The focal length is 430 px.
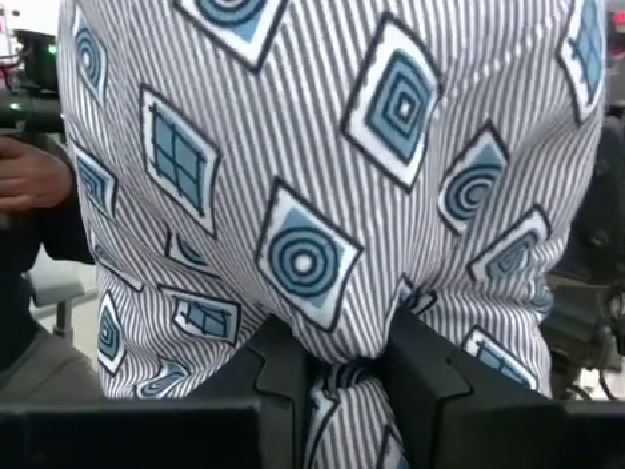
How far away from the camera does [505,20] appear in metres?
0.07

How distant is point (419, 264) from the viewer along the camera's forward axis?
0.08 metres

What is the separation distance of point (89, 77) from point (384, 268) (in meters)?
0.07

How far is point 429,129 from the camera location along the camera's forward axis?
71 mm

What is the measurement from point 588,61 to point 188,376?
101mm

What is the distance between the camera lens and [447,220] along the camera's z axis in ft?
0.27

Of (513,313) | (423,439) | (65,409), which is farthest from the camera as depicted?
(513,313)

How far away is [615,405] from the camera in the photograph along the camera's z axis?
0.119 feet

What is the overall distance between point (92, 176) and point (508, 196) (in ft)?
0.28

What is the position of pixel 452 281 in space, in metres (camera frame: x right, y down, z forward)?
(0.029, 0.010, 0.089)

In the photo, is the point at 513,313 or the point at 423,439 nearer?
the point at 423,439

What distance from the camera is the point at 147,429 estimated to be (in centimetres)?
3.5

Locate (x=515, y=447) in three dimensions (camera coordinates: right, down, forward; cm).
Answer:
(2.0, 2.1, 4.3)

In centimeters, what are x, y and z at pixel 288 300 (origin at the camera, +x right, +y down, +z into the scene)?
(-0.4, 1.2, 7.5)

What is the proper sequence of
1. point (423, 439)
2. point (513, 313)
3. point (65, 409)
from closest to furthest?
point (65, 409)
point (423, 439)
point (513, 313)

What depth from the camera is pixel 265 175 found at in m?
0.07

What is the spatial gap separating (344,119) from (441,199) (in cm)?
2.6

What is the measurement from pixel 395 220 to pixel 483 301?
0.04m

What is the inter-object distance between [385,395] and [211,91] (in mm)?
62

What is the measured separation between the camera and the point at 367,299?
0.245 ft

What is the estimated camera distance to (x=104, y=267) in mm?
98

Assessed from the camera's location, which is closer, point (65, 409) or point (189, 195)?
point (65, 409)
